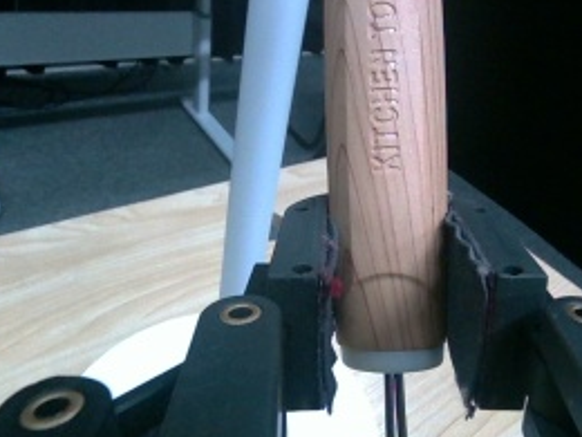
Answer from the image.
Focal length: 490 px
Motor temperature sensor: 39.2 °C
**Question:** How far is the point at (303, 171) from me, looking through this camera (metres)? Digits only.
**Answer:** 0.592

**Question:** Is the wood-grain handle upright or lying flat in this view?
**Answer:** The handle appears upright in this view.

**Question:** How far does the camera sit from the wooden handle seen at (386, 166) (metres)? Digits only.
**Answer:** 0.093

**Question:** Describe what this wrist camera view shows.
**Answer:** A black gripper is in front of a light wood-patterned table, with a wood-grain handle between its two jaws. A pale pole rises beside the handle, and a white rounded surface lies below. Behind the table there is a dark grey floor and part of some white furniture.

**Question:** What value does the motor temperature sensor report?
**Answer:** The motor temperature sensor reports 39.2 °C.

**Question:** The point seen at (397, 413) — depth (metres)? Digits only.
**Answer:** 0.094

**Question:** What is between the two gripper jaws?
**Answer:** A wood-grain handle.

